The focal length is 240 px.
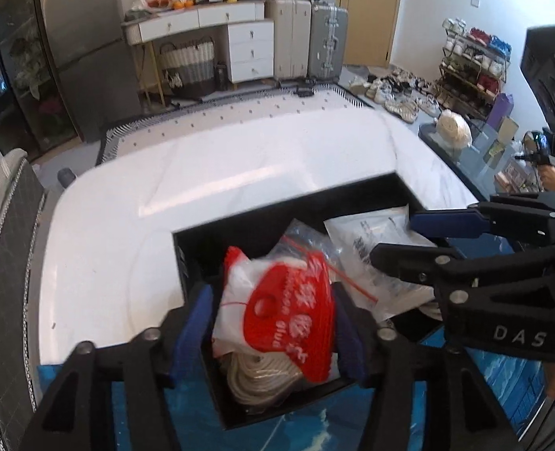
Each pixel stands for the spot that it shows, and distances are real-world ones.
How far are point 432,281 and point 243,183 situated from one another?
0.253 metres

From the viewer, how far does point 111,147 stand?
147.6 cm

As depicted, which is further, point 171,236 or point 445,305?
point 171,236

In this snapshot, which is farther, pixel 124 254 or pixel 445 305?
pixel 124 254

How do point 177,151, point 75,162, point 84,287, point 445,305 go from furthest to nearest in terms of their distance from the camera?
point 75,162
point 177,151
point 84,287
point 445,305

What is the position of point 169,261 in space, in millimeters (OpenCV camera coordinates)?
(-114, 39, 239)

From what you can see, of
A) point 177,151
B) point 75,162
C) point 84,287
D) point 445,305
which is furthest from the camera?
point 75,162

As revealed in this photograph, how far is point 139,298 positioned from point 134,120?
78.20 inches

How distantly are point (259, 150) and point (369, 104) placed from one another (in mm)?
1993

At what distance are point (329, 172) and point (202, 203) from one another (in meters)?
0.174

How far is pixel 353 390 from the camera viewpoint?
6.65 inches

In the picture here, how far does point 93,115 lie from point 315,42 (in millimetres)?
1951

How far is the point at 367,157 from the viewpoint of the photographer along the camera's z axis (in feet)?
1.139

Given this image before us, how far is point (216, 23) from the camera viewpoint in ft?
4.234

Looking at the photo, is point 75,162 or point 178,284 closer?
point 178,284

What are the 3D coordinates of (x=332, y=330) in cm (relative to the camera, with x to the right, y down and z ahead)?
(2.5, 4.8, 10.1)

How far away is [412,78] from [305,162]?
9.857 ft

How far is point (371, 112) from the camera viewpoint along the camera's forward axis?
0.437 m

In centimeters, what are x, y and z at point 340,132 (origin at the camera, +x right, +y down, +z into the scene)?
(10.7, -15.5, 38.0)

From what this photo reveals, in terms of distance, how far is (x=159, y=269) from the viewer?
23.3cm

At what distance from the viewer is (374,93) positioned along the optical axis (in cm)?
189.8

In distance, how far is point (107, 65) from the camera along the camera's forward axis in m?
1.143

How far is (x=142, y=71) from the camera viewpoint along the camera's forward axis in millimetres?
1498
